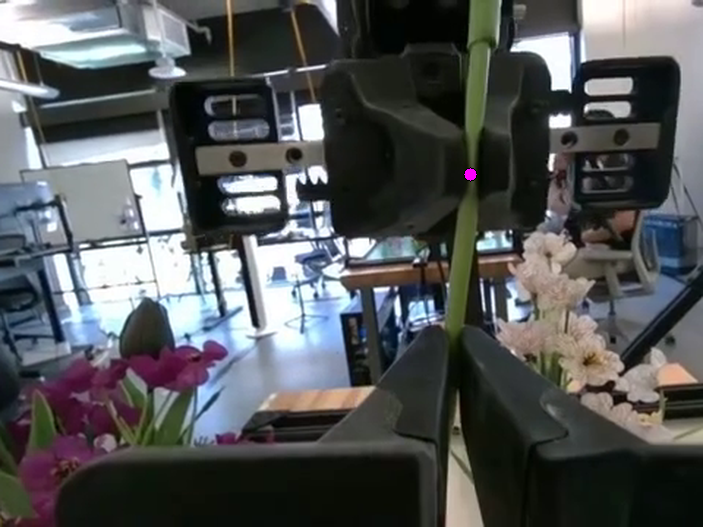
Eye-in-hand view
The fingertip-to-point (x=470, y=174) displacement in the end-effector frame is 5 millimetres to the right, 37 millimetres up and 20 millimetres forward.
